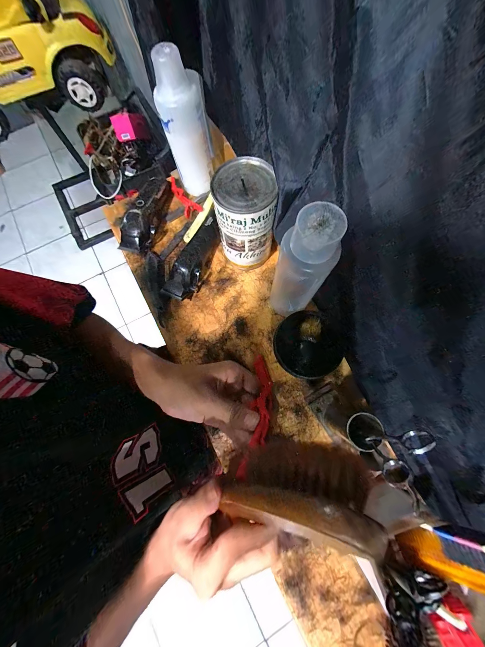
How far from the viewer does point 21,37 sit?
0.839 metres

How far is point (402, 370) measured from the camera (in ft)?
0.942

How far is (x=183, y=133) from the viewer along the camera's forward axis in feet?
1.143

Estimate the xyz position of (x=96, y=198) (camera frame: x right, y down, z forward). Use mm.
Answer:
(-996, -851, 1533)

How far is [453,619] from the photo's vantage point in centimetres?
16.5

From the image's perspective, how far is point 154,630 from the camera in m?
1.134

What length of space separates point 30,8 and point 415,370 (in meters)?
1.628

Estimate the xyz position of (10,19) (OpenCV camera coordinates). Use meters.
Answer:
(-0.884, -1.159, 0.858)

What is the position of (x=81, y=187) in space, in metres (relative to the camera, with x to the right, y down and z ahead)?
(-1.137, -0.956, 1.584)

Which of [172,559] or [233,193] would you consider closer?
[172,559]

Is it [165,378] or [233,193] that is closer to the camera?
[165,378]

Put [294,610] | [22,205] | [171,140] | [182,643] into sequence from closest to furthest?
1. [294,610]
2. [171,140]
3. [182,643]
4. [22,205]

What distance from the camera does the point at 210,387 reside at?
219 millimetres

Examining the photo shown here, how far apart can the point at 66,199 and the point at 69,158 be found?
332mm

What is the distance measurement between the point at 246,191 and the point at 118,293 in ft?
4.864

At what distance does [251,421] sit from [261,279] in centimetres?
26.0

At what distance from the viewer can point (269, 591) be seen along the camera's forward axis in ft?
3.425

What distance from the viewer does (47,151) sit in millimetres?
1657

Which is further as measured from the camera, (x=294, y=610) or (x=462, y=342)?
(x=294, y=610)

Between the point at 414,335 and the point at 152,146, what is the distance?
1062mm

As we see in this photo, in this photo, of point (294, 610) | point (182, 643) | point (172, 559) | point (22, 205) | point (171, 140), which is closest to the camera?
point (172, 559)

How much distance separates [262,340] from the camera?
0.371m
